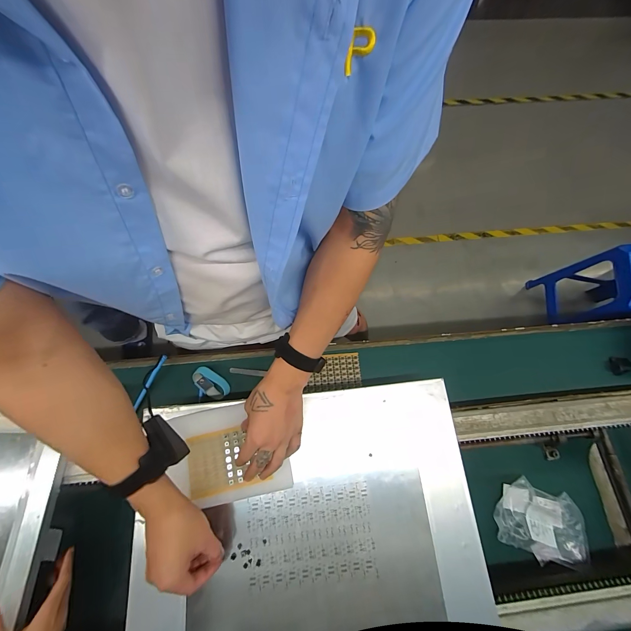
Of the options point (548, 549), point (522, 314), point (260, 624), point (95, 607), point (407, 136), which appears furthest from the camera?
point (522, 314)

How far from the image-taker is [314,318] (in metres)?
0.368

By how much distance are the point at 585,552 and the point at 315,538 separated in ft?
1.742

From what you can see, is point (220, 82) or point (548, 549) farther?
point (548, 549)

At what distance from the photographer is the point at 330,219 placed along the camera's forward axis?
302 mm

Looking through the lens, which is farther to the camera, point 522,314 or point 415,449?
point 522,314

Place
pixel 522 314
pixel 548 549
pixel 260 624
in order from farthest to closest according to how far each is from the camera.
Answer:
pixel 522 314, pixel 548 549, pixel 260 624

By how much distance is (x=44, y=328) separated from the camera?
260 millimetres

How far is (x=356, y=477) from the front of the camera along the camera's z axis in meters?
0.461

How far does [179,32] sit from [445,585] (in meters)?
0.660

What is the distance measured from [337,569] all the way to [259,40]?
58.8 centimetres

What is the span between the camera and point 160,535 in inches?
13.35

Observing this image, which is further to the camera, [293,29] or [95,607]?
[95,607]

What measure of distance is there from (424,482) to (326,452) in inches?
6.46

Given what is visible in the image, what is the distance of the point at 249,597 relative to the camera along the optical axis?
0.404 m

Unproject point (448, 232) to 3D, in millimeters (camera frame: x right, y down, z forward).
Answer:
(711, -443, 1529)

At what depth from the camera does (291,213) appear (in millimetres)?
224

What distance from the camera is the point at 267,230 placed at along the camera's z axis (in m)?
0.244

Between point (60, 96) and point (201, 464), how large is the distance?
0.447 metres

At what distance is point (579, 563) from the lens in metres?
0.530

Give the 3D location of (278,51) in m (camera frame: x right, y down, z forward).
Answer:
(-0.020, -0.140, 0.152)

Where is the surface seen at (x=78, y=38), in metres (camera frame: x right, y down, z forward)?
(-0.107, -0.126, 0.130)

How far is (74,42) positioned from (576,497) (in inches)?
36.27
